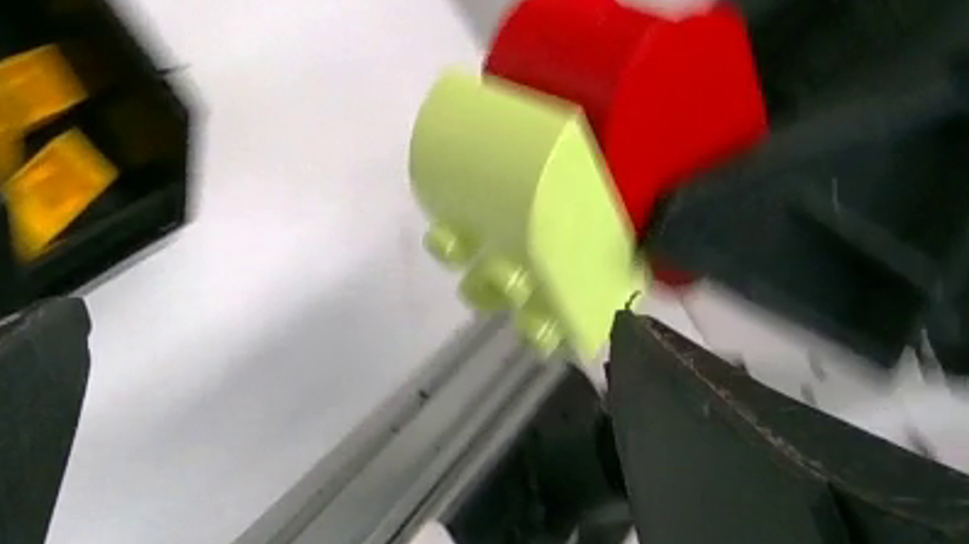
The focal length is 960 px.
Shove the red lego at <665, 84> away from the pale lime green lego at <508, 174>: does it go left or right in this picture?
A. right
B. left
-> A.
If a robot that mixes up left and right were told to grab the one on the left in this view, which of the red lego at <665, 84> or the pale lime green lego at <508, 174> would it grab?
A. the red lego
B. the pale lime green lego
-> A.
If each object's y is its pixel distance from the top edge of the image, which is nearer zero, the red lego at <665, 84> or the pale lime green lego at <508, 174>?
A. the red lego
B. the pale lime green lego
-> A.
